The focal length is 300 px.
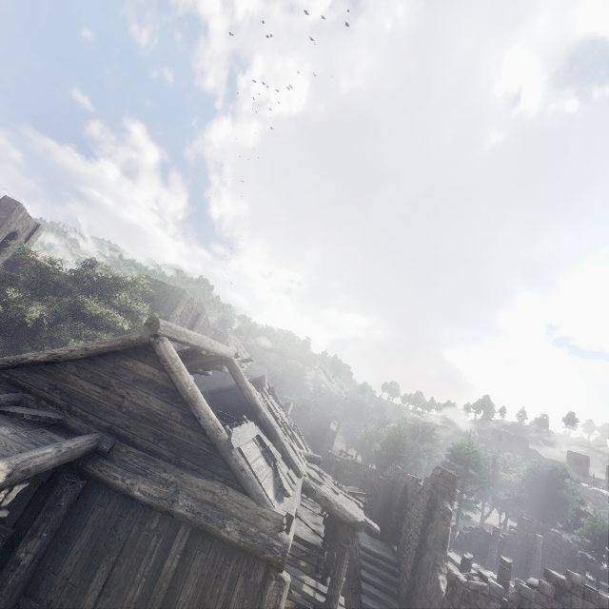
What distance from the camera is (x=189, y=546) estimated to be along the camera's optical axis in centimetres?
613

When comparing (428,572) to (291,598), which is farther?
(428,572)

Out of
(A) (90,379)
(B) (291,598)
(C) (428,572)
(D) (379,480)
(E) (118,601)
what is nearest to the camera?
(E) (118,601)

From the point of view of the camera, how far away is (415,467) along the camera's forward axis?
178ft

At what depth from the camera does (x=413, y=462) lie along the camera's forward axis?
55.4 metres

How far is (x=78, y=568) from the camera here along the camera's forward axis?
5992 millimetres

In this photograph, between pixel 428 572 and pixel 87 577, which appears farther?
pixel 428 572

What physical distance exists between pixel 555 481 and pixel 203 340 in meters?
58.6

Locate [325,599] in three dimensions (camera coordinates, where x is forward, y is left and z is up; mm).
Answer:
(9844, -692, -9521)

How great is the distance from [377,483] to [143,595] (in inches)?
855

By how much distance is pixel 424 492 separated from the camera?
17.8 meters

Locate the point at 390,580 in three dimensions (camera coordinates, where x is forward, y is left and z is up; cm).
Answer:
(1730, -489, -1570)

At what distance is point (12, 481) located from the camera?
492 centimetres

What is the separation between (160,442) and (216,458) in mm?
1367

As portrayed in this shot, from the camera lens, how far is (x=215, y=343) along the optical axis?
10.4 meters

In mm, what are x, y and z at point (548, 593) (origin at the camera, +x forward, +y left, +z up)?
(11453, -9180, -10863)

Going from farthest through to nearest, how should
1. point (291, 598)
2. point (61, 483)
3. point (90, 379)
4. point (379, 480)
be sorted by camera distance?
point (379, 480) > point (291, 598) > point (90, 379) > point (61, 483)

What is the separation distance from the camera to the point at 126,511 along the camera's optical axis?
6387 mm

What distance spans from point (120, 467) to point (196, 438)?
1.71 metres

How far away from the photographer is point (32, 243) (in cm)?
3253

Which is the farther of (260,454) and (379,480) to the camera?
(379,480)

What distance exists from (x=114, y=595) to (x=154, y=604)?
82cm

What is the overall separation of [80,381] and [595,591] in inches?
774
